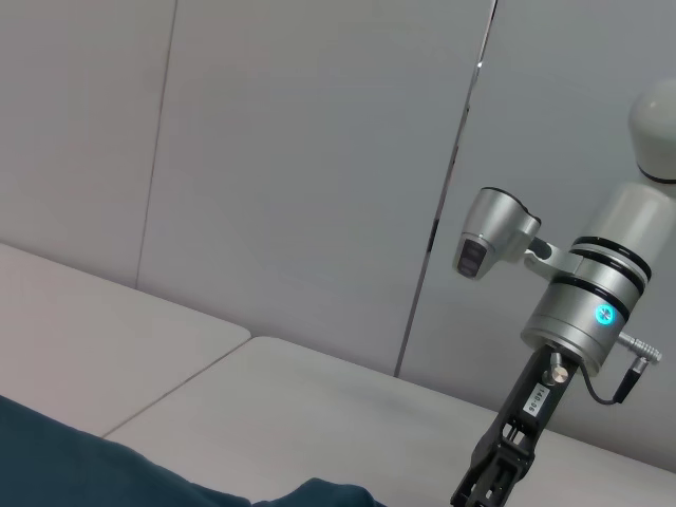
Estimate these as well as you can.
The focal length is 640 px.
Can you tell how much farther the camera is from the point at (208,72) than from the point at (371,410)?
12.0 cm

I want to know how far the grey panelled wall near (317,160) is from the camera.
80.3 cm

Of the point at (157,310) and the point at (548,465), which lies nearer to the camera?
the point at (548,465)

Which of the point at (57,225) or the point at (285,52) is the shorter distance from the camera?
the point at (285,52)

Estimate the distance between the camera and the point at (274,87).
80.1 cm

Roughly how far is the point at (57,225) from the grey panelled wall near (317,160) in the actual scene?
40.4 cm

